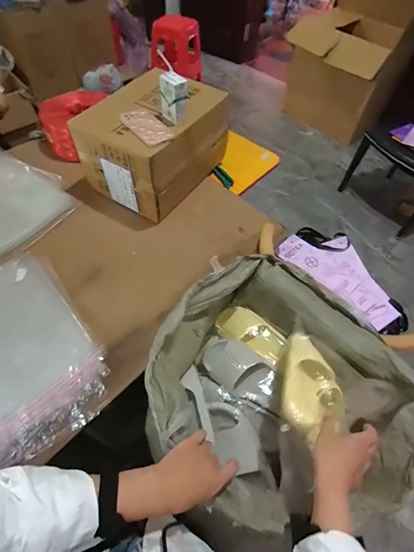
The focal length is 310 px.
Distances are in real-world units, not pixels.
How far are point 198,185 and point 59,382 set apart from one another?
27.49 inches

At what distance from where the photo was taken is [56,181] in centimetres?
95.8

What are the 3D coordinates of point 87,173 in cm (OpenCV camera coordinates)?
(-38.6, -33.1, 101.8)

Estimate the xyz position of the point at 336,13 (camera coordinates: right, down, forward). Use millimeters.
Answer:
(735, -1488, 1779)

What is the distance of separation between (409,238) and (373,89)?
0.931 meters

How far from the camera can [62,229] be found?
0.909m

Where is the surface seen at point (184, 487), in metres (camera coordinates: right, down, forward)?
(-0.028, 0.269, 0.399)

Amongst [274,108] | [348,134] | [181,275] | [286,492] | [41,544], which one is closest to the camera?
[41,544]

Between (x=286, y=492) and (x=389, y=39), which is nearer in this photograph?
(x=286, y=492)

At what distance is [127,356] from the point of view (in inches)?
29.80

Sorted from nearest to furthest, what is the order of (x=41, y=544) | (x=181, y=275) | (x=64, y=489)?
(x=41, y=544) → (x=64, y=489) → (x=181, y=275)

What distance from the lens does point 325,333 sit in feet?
2.348

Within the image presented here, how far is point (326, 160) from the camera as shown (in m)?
2.016

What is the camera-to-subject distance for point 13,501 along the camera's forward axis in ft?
1.048

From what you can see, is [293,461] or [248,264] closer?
[293,461]

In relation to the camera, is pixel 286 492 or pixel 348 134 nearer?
pixel 286 492

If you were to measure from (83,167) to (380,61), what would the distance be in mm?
1813

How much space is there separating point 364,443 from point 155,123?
0.820m

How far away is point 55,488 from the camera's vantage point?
13.40 inches

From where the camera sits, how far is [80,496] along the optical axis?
344mm

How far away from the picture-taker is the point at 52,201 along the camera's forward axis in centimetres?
94.1

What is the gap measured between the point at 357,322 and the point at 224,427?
37.3cm

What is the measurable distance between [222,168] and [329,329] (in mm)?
696
